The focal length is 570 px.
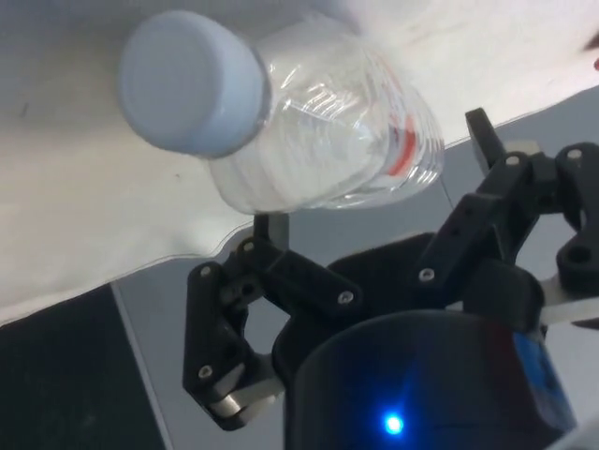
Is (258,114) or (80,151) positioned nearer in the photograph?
(258,114)

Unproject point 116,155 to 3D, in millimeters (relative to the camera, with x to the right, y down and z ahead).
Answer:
(-86, -37, 266)

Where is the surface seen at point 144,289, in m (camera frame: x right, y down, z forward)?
(-0.391, 0.135, 1.425)

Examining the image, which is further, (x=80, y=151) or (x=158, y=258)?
(x=158, y=258)

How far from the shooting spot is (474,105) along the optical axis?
47.1 cm

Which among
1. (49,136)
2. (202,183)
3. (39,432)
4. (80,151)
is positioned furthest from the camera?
(39,432)

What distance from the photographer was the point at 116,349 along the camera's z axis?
1.321 meters

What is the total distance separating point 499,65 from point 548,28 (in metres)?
0.045

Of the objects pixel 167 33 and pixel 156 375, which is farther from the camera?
pixel 156 375

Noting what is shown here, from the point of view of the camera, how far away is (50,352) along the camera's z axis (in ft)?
3.655

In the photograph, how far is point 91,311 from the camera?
4.211ft

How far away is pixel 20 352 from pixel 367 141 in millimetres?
1041

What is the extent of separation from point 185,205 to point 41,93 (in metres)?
0.256

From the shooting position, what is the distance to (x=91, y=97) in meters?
0.198

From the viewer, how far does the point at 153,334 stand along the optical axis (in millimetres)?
1412

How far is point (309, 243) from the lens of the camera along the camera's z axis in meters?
1.284

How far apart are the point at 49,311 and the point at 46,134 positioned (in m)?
1.040

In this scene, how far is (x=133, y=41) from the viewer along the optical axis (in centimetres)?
13.3

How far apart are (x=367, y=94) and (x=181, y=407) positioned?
1.330m

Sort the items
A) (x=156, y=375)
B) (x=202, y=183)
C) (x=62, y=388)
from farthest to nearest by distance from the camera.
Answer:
(x=156, y=375) → (x=62, y=388) → (x=202, y=183)

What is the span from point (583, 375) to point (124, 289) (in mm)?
1041

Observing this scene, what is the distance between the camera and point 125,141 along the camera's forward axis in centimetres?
25.3

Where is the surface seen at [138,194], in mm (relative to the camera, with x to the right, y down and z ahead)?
(-100, -25, 350)
